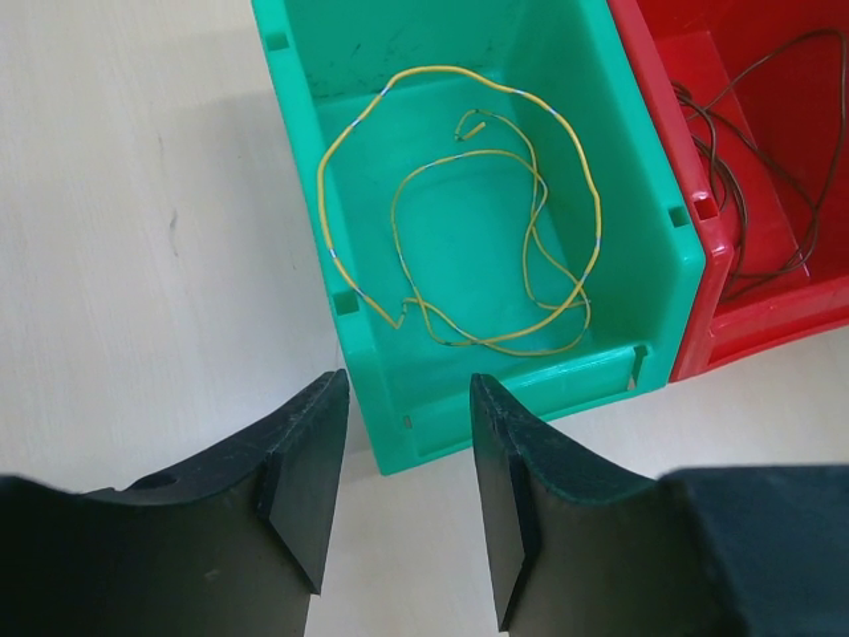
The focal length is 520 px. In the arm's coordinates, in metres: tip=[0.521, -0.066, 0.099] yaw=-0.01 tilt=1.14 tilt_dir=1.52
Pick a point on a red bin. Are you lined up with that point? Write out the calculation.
Red bin: pixel (697, 45)
Going straight down, the gripper lands at: (398, 407)
Error right in the image ≈ 0.156 m
Error up in the image ≈ 0.191 m
Image right, in the arm's axes = (cos(yaw), sin(yaw)) = (cos(-0.01), sin(-0.01)) = (1.000, -0.010)
Image up, in the arm's axes = (-sin(yaw), cos(yaw)) = (0.010, 1.000)
Move = error right × image right + error up × image up = 0.156 × (1.000, -0.010) + 0.191 × (0.010, 1.000) = (0.158, 0.189) m
Goal = tip + move = (0.521, -0.066) + (0.158, 0.189) = (0.679, 0.123) m
Distance to move = √(0.158² + 0.189²) = 0.246 m
Lined up (within 0.02 m)? 0.246 ≥ 0.02, so no
